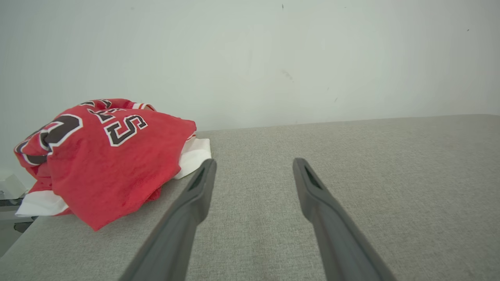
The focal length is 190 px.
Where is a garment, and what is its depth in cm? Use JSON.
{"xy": [117, 164], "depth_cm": 19.3}
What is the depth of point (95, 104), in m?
0.220
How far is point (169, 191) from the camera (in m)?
0.263
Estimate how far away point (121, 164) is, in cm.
19.6
